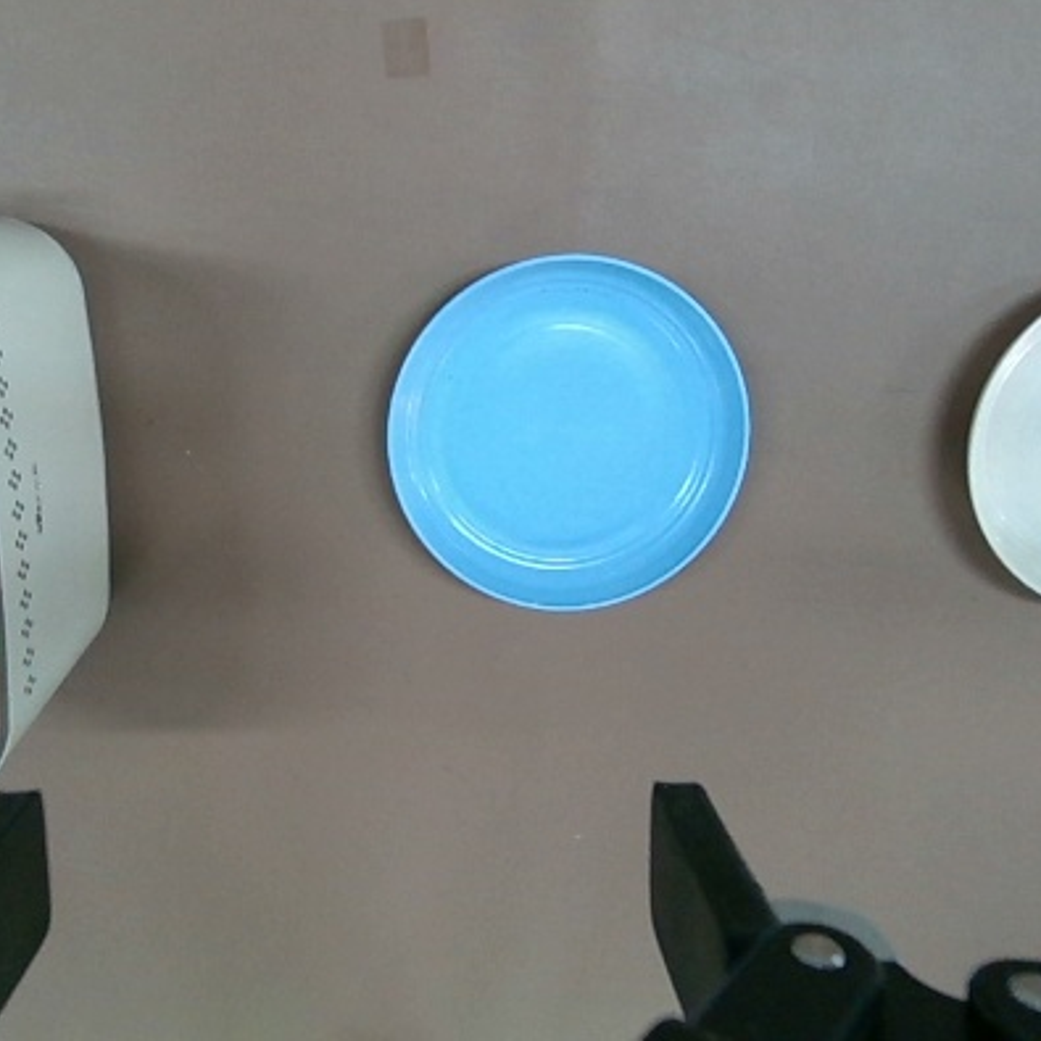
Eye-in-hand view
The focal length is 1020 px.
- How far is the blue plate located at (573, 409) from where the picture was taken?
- 570 mm
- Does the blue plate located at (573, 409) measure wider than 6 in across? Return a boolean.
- true
